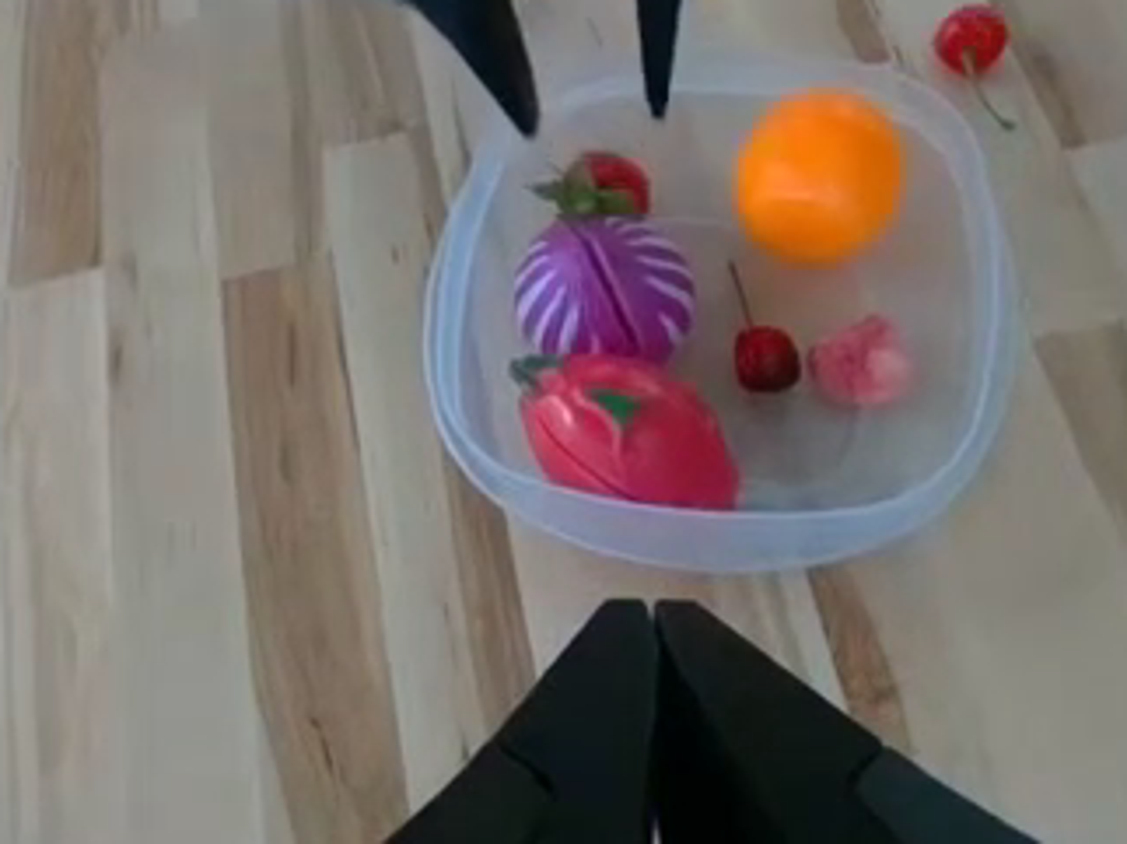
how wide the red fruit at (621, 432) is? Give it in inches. About 1.6 in, judging by the image.
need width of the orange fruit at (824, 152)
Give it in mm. I'd say 52 mm.
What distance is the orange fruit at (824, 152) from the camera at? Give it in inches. 14.1 in from the camera.
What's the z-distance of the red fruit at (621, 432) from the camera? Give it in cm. The red fruit at (621, 432) sits about 33.2 cm away.
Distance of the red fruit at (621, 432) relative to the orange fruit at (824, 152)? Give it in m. Straight line: 0.114 m.
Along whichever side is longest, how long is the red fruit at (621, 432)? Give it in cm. around 6.1 cm
